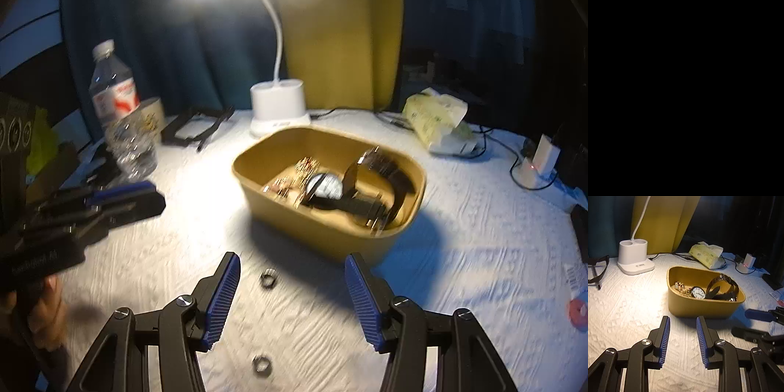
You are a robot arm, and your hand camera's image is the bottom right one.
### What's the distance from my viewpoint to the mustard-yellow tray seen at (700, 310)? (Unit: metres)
Roughly 0.214 m.

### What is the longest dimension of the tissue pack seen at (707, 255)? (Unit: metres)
Roughly 0.149 m.

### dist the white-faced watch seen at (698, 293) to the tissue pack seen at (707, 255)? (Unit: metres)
Roughly 0.200 m.

